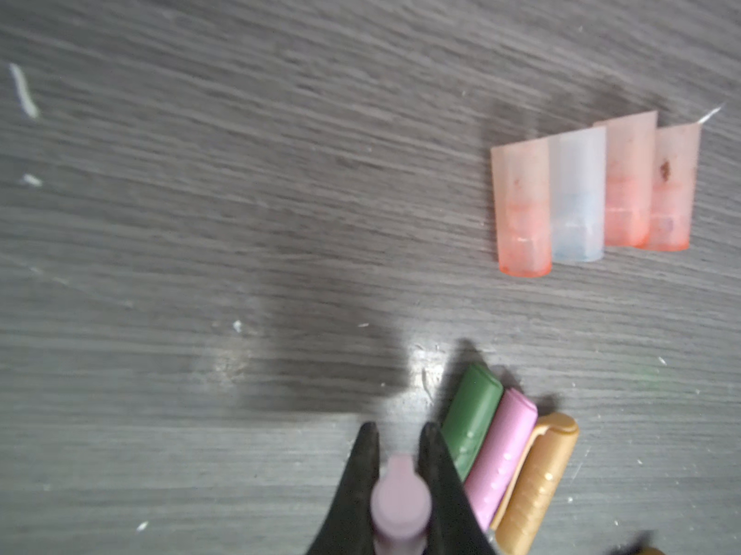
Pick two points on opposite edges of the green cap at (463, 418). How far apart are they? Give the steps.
Physical size ≈ 1.4 cm
Opposite edges: (448, 412), (487, 428)
Size in pixels = √((487 - 448)² + (428 - 412)²) = 42 px
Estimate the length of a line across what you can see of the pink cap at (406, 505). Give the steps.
Physical size ≈ 1.3 cm
Opposite edges: (370, 505), (431, 505)
Size in pixels = 431 - 370 = 61 px
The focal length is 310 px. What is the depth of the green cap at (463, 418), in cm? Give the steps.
Depth = focal length × physical size / size in pixels = 310 × 1.4 / 42 = 10.3 cm
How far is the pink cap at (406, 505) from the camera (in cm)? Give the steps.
Depth = focal length × physical size / size in pixels = 310 × 1.3 / 61 = 6.6 cm
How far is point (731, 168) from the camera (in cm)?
11.4
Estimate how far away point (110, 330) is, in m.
0.085
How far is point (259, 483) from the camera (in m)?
0.106
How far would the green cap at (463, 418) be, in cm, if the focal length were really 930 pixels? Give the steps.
Depth = focal length × physical size / size in pixels = 930 × 1.4 / 42 = 31.0 cm
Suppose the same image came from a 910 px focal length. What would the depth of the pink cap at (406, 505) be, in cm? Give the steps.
Depth = focal length × physical size / size in pixels = 910 × 1.3 / 61 = 19.4 cm
